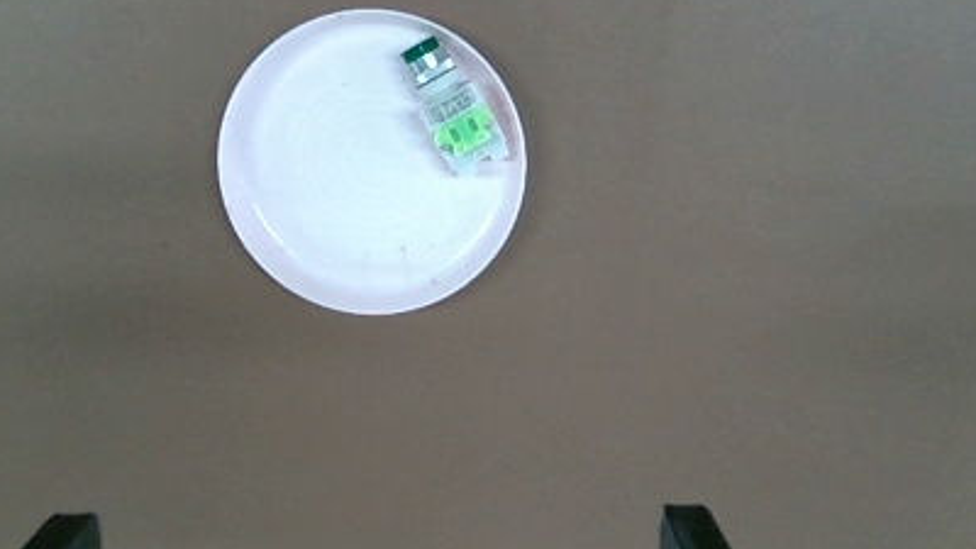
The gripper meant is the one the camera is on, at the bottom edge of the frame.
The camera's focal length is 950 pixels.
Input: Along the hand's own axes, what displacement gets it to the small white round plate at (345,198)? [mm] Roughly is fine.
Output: left: 53, then up: 8, then forward: 423
